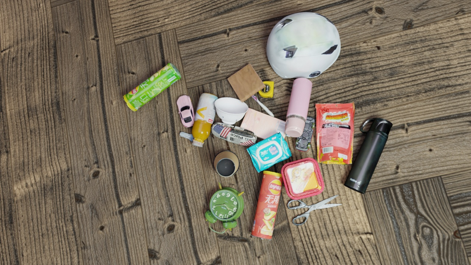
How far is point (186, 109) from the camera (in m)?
1.205
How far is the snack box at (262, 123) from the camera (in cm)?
117.1
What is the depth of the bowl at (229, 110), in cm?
117.2
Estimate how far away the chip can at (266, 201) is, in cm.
110.8
